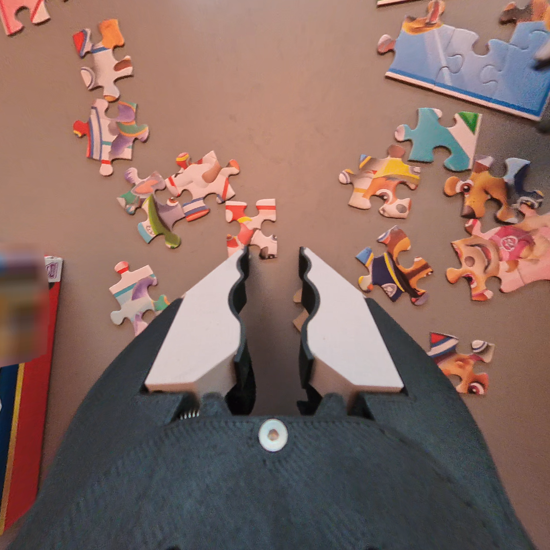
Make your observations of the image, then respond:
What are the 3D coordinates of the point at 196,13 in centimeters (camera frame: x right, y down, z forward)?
(-5.3, -17.5, 15.4)

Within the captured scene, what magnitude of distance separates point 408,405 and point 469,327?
129 mm

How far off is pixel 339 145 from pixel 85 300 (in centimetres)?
20.5

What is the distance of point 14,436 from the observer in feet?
0.479

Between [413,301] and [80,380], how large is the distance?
0.237m

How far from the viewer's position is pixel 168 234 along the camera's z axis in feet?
0.520

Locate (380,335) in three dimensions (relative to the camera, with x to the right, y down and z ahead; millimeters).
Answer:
(35, 20, 77)

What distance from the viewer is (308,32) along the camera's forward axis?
0.150m

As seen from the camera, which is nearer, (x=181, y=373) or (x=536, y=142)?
(x=181, y=373)

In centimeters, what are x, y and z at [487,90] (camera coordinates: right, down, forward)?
(13.2, -11.5, 14.4)

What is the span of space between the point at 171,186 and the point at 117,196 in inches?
1.55

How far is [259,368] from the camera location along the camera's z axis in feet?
0.515

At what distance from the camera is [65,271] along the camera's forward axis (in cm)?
16.4

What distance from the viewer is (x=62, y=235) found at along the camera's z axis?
6.44 inches

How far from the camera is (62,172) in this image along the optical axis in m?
0.163

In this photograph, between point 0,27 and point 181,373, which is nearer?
point 181,373

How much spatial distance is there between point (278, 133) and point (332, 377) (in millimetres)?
151

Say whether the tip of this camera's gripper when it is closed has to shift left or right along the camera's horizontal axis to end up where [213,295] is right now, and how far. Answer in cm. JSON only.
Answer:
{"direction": "left", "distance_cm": 2.5}

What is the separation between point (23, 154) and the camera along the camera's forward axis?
0.537ft

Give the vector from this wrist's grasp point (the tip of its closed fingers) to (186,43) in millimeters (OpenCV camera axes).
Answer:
(-59, -140, 3)

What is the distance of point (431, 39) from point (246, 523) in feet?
0.785

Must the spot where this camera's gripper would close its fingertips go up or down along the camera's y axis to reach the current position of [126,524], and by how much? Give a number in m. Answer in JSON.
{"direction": "down", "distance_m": 0.057}

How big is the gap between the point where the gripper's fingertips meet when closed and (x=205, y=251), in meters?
0.048

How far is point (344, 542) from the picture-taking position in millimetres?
37

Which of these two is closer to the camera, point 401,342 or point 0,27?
point 401,342
